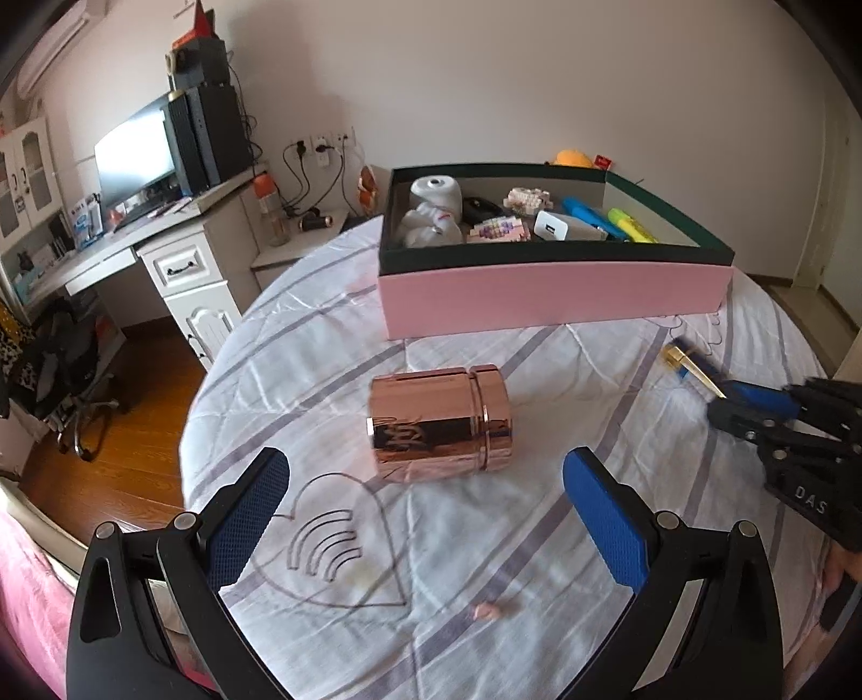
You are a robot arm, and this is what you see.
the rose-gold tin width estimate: 50 millimeters.
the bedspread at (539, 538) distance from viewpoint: 107 millimeters.
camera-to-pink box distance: 183 millimeters.
